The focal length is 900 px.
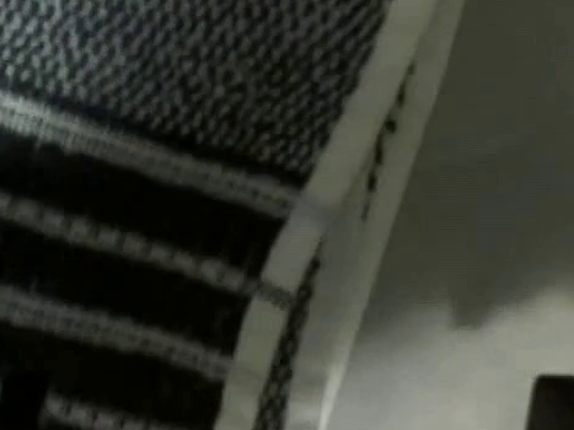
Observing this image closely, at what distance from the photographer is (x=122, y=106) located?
192mm

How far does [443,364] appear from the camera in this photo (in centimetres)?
23.0

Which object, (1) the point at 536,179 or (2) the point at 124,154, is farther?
(1) the point at 536,179

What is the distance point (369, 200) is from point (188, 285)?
45 millimetres

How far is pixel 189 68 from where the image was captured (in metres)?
0.195

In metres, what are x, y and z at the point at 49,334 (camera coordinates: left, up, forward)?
(0.053, -0.026, 0.195)

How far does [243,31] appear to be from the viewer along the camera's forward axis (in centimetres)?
19.6

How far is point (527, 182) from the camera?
0.748ft

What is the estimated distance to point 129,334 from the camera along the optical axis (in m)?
0.199

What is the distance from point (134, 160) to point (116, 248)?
0.020 m

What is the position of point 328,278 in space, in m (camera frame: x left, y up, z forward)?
(-0.009, -0.015, 0.209)

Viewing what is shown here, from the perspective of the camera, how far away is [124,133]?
0.193 m

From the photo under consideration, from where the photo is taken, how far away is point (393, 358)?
227 millimetres

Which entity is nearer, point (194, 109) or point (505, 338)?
point (194, 109)

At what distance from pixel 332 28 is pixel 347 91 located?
1.4cm

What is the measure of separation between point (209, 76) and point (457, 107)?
6.1 cm

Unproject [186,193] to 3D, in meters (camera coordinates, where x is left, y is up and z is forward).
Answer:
(0.022, 0.005, 0.198)

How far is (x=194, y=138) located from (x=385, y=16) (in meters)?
0.047

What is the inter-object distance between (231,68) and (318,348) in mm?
66

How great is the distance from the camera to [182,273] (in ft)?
0.656
